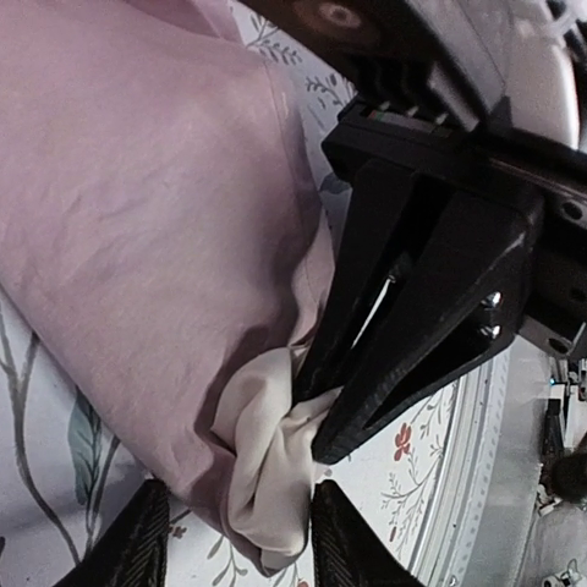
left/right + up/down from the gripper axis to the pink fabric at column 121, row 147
left 2.9 cm, then up 7.7 cm
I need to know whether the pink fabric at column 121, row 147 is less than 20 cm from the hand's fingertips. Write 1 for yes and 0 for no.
1
